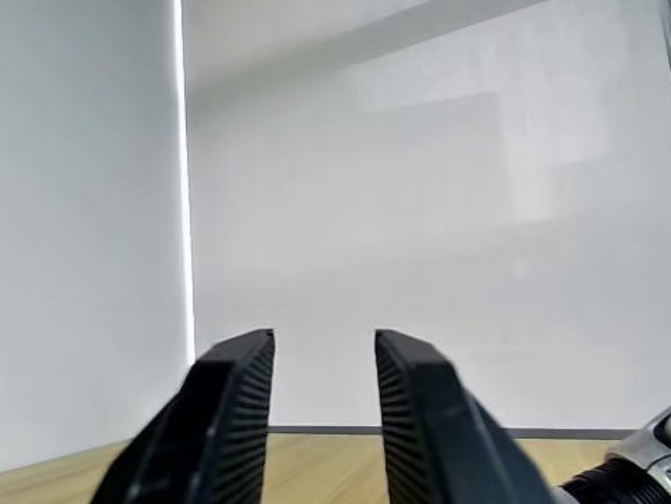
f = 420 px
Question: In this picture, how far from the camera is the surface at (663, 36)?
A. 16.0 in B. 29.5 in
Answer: B. 29.5 in

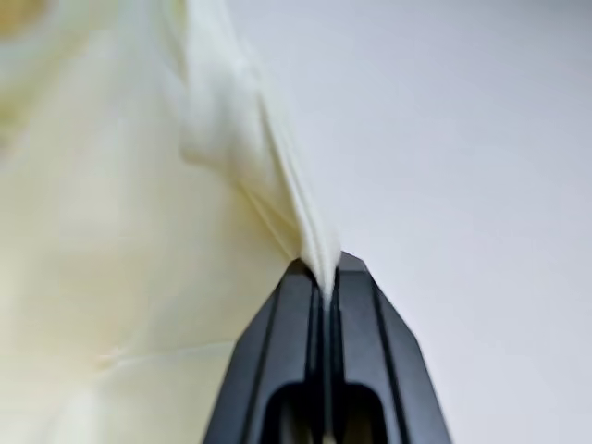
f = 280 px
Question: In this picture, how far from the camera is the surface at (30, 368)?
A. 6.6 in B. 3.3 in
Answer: A. 6.6 in

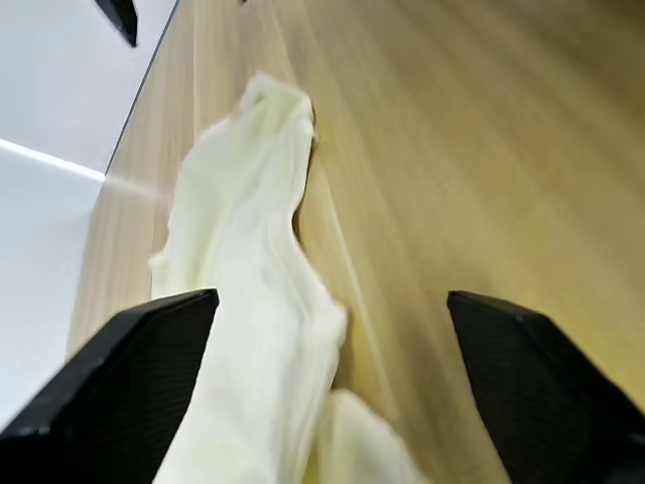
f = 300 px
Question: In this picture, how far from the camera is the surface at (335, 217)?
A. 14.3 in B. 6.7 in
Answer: B. 6.7 in

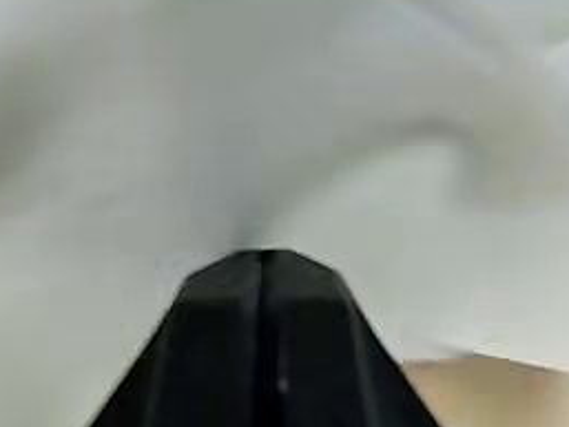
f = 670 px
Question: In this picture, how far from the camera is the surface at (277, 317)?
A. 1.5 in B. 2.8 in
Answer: B. 2.8 in

